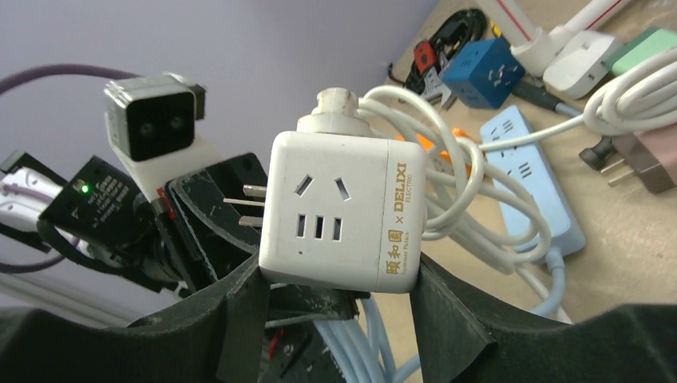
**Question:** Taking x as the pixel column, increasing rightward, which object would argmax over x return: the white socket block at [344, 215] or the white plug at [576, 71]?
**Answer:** the white plug

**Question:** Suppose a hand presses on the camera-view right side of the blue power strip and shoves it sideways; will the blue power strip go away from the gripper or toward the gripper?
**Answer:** toward the gripper

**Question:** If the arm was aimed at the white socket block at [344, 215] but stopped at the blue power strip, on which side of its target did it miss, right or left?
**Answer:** right

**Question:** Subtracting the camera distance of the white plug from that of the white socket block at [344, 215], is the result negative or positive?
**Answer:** negative

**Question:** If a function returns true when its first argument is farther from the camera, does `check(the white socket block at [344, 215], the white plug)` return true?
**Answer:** no

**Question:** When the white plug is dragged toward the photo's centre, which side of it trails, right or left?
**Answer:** right

